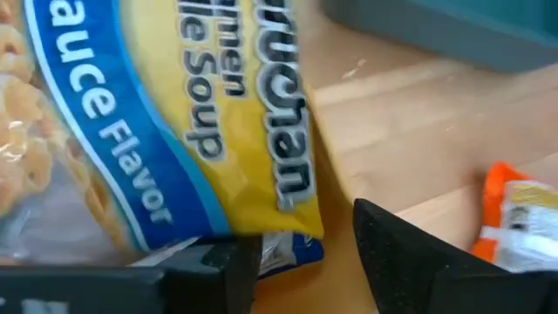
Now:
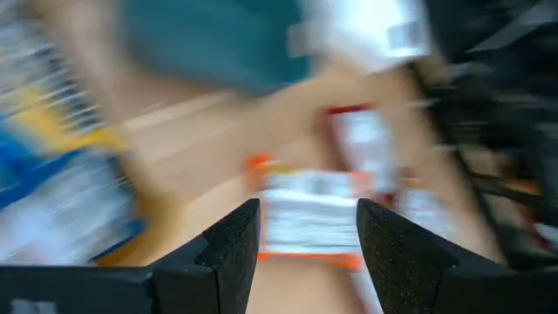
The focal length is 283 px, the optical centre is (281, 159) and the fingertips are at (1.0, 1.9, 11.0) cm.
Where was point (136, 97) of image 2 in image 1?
[335, 58]
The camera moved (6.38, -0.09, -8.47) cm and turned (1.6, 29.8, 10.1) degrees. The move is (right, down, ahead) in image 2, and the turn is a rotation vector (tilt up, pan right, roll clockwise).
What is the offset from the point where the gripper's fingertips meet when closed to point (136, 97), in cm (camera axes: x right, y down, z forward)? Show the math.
Same point in image 1: (335, 58)
Lens distortion: small
Without the rotation = (335, 58) rotated by (-1.6, -29.8, -10.1) degrees = (165, 67)
Disparity in y = 67 - 97 = -30 px
Pixels from centre = 67 - 159 = -92 px
Depth = (focal length * move down - pixels from centre * move ahead) / disparity = (283 * (-0.09) - (-92) * (-8.47)) / (-30) = (-25.47 - 779.24) / (-30) = -804.71 / (-30) = 26.8 cm
Right of the camera ~ -13.9 cm
Down from the camera ~ -6.0 cm
Offset = (right, down, depth) - fingertips = (-13.9, -6.0, 26.8) - (1.0, 1.9, 11.0) = (-14.9, -7.9, 15.8) cm
Would the fingertips close on that exact spot? no
